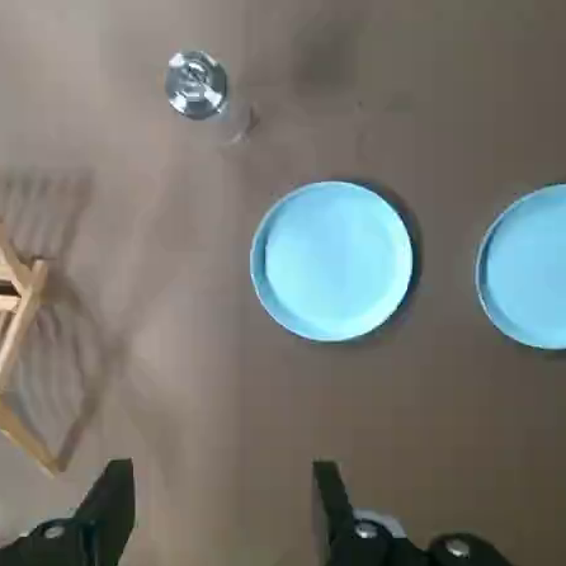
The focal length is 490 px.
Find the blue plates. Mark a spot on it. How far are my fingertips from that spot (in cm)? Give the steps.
Where the fingertips would meet: pixel (224, 478), depth ~ 15.6 cm
Blue plates: pixel (333, 259), depth ~ 58.7 cm
Forward = object depth - fingertip depth = 58.7 - 15.6 = 43.1 cm
Right of the fingertips ~ 10.6 cm
Down from the fingertips ~ -11.1 cm
Distance = sqrt(forward**2 + right**2 + down**2) = sqrt(43.1**2 + 10.6**2 + (-11.1)**2) = 45.8 cm
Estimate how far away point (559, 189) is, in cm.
53.9
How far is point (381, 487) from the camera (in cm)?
63.6
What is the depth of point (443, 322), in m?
0.59
